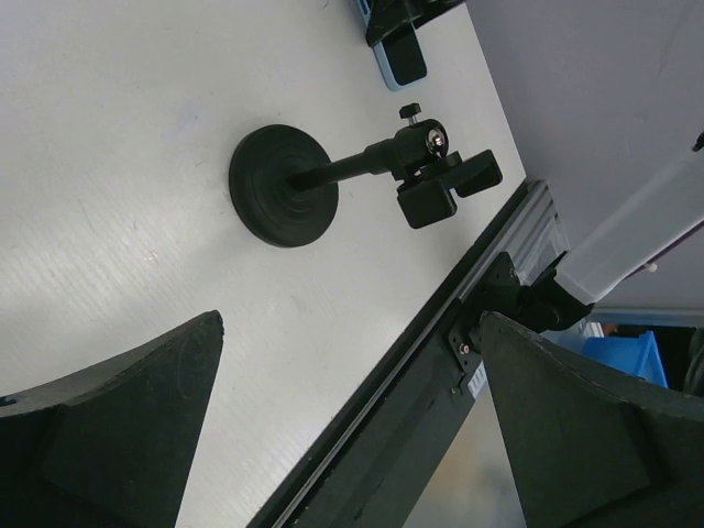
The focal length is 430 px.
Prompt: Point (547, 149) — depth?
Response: approximately 73.8 centimetres

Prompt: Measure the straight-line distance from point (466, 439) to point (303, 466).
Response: approximately 26.8 centimetres

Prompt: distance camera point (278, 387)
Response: approximately 38.9 centimetres

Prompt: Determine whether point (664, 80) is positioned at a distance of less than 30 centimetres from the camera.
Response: no

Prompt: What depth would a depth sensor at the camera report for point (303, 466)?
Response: approximately 40.4 centimetres

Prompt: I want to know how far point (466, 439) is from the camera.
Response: approximately 57.8 centimetres

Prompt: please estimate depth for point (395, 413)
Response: approximately 48.5 centimetres

